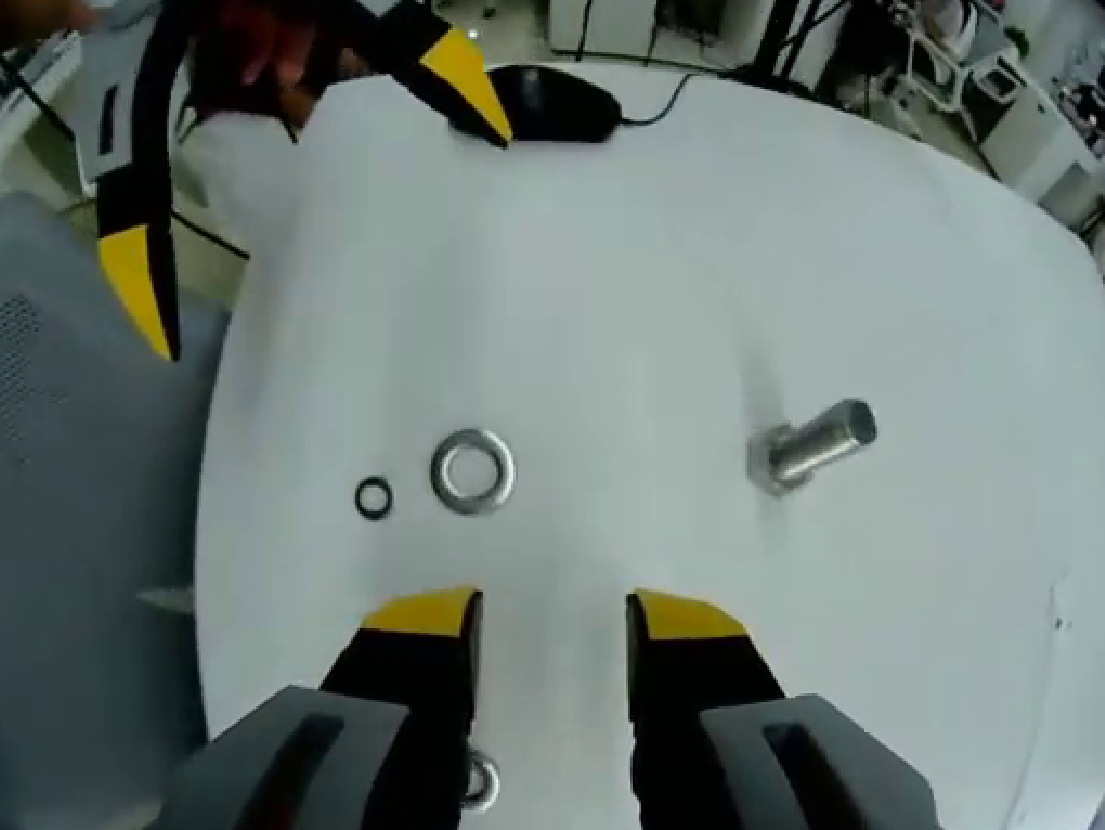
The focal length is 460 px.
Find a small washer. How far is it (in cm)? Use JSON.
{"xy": [482, 441], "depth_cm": 19.5}
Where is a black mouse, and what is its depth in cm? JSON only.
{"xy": [549, 105], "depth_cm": 24.5}
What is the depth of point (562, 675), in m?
0.162
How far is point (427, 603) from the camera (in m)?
0.093
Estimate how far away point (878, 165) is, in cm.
27.3
